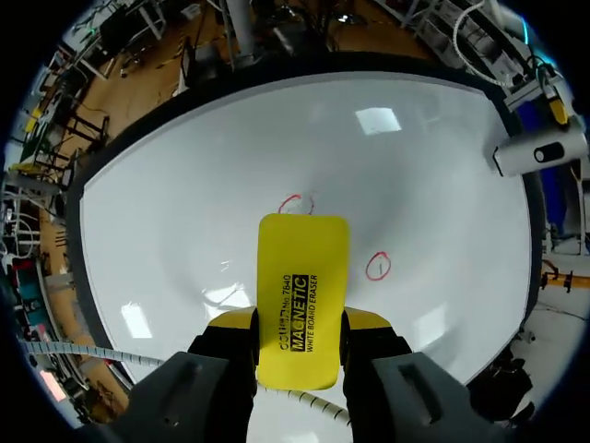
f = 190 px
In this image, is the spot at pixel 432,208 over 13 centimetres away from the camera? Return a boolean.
true
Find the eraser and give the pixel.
302,296
